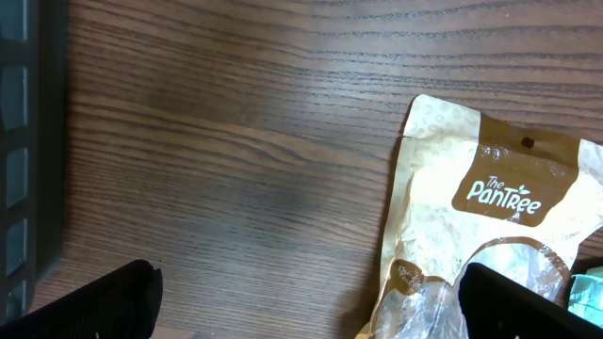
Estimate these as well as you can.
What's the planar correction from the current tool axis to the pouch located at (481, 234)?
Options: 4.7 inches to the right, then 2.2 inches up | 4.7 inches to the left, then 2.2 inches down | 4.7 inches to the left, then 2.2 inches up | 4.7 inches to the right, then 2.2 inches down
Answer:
4.7 inches to the right, then 2.2 inches down
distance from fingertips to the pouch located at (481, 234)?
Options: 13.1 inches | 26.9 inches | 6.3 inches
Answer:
6.3 inches
